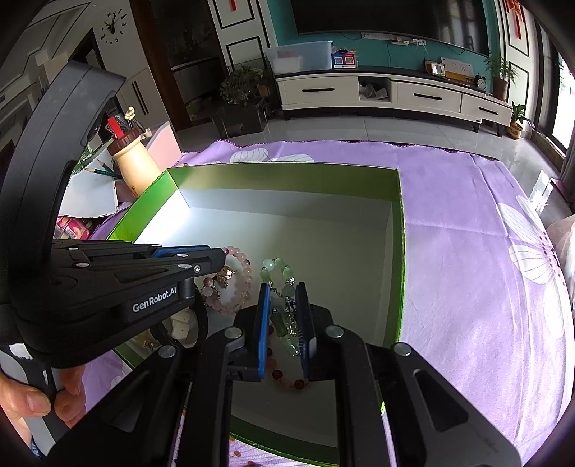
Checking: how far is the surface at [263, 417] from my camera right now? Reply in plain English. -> 0.12 m.
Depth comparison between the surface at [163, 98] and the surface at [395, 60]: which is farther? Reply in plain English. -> Looks like the surface at [163, 98].
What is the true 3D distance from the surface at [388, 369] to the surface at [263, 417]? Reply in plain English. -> It comes to 0.12 m.
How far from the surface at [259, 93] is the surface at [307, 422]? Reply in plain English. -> About 1.93 m, straight-line.
